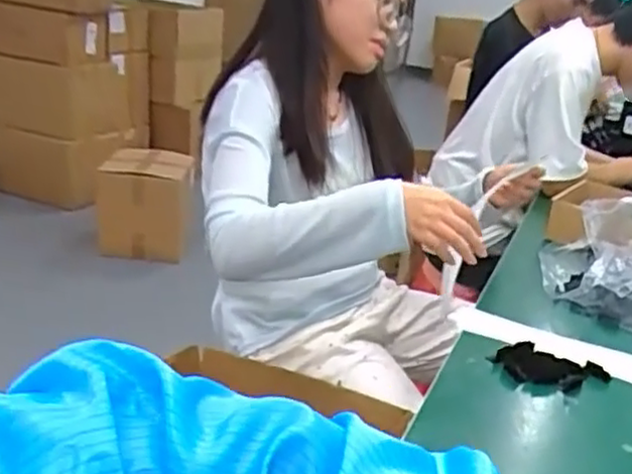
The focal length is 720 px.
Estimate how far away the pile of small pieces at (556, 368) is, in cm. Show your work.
Edges: (501, 347), (607, 382)
True size ≈ 13.0 cm
Size in the image = sqrt((607 - 501)^2 + (382 - 347)^2) = 112 px
Depth = focal length * true size / size in the image = 720 * 13.0 / 112 = 83.6 cm
